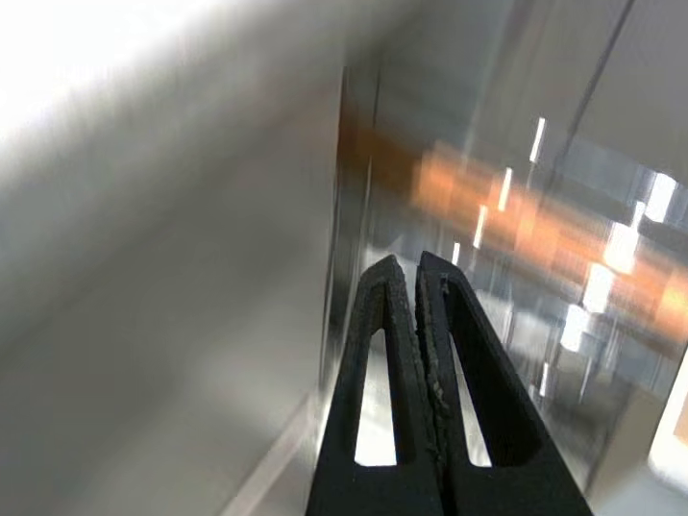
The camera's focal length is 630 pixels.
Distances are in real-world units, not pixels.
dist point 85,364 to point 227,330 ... 9.6 cm
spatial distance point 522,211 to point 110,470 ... 35.7 cm
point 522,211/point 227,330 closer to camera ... point 227,330
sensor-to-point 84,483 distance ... 25.7 cm
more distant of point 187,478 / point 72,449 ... point 187,478
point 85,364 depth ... 21.9 cm
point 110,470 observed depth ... 27.2 cm
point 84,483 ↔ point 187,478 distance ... 10.9 cm
